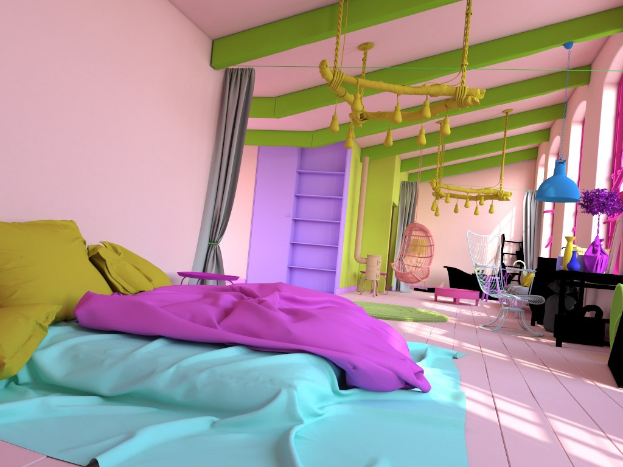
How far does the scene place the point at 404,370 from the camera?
283cm

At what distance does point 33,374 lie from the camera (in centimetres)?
251

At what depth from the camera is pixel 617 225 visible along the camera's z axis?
20.3ft

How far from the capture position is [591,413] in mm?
3018

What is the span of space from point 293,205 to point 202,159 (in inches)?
191

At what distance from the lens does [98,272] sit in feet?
11.3

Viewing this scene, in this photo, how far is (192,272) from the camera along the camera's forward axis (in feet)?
17.7

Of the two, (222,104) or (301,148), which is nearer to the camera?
(222,104)

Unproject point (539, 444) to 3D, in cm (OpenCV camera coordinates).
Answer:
(101, 90, 238)

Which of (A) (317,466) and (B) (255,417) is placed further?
(B) (255,417)

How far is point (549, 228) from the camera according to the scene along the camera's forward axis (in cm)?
1228

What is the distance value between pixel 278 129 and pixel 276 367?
25.5 feet

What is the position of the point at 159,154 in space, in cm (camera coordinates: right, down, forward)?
(-141, -80, 501)

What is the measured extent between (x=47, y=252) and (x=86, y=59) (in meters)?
1.68

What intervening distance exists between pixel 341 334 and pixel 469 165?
1297 centimetres

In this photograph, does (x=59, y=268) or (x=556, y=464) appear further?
(x=59, y=268)

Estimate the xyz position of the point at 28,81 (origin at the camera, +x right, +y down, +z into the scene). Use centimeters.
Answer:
(-182, -102, 348)

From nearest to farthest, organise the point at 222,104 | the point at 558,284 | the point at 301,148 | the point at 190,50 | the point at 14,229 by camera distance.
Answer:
the point at 14,229
the point at 190,50
the point at 222,104
the point at 558,284
the point at 301,148

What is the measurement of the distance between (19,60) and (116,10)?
114 cm

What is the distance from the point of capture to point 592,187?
25.3 feet

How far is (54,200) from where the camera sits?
3.78m

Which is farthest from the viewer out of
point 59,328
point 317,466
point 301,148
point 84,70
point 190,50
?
point 301,148

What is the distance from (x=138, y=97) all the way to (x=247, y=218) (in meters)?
6.24
